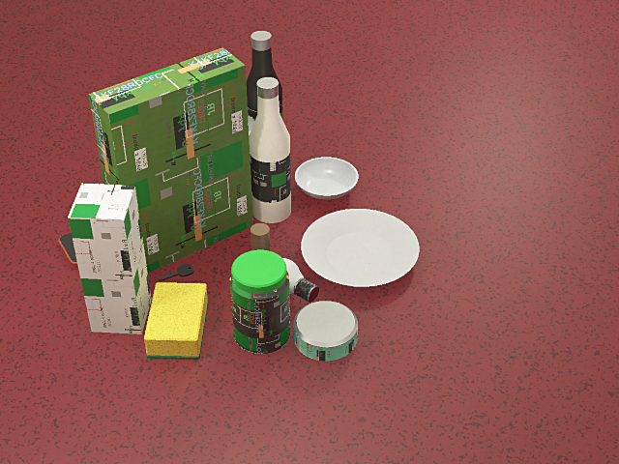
Measured from the camera, the can located at (325, 331) is 1.30 m away.
Out of the plate located at (360, 247) and the point at (34, 117), closest to the camera is the plate located at (360, 247).
The estimated distance from the bottle located at (270, 158) to the sponge located at (176, 321) is 0.29 m.
The image puts the bottle located at (270, 158) at a depth of 1.44 m.
Measured from the camera, the sponge located at (176, 321) is 1.31 m away.
